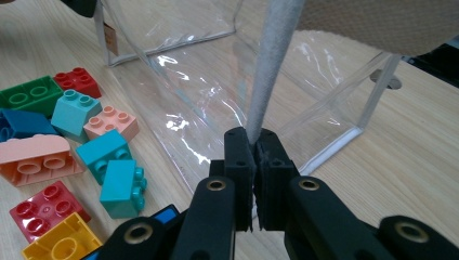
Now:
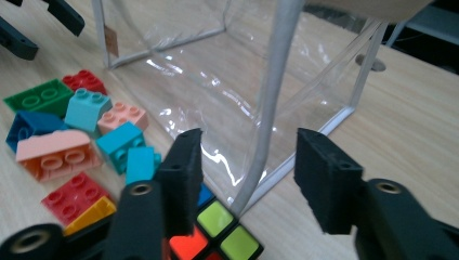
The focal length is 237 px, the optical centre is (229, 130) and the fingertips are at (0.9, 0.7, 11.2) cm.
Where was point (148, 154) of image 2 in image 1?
[129, 167]
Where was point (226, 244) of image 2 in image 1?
out of view
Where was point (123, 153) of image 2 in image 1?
[104, 164]
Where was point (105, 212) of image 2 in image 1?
[76, 228]
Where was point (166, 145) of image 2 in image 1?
[155, 156]
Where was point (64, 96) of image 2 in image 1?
[53, 96]
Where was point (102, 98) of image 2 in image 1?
[91, 100]
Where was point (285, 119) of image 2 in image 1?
[286, 138]
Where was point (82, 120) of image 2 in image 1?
[68, 123]
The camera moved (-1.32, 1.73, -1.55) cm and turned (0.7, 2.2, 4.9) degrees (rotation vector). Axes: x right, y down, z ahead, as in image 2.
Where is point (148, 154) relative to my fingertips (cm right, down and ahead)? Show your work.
Same point in image 1: (129, 167)
Lens distortion: small
Corrected for the turn = (129, 167) rotated by (-0.7, -2.2, -4.9) degrees = (122, 180)
Disparity in x = 122 - 148 = -26 px
Pixels from centre = 122 - 229 = -107 px
Depth = (focal length * move right - pixels from centre * move ahead) / disparity = (237 * (-1.32) - (-107) * (-1.55)) / (-26) = (-312.84 - 165.85) / (-26) = -478.69 / (-26) = 18.4 cm
Right of the camera = (x - centre x) * depth / focal length = (148 - 229) * 18.4 / 237 = -6.3 cm
Down from the camera = (y - centre y) * depth / focal length = (154 - 130) * 18.4 / 237 = 1.9 cm
Offset = (right, down, depth) - fingertips = (-6.3, 1.9, 18.4) - (0.9, 0.7, 11.2) = (-7.2, 1.2, 7.2) cm
Between the fingers? no
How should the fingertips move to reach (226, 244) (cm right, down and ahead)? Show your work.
Same point in image 1: out of view, so can't triangulate
Estimated depth ≈ 15.4 cm
Right of the camera = (x - centre x) * depth / focal length = (226 - 229) * 15.4 / 237 = -0.2 cm
Down from the camera = (y - centre y) * depth / focal length = (244 - 130) * 15.4 / 237 = 7.4 cm
Offset = (right, down, depth) - fingertips = (-0.2, 7.4, 15.4) - (0.9, 0.7, 11.2) = (-1.1, 6.7, 4.2) cm
Between the fingers? no
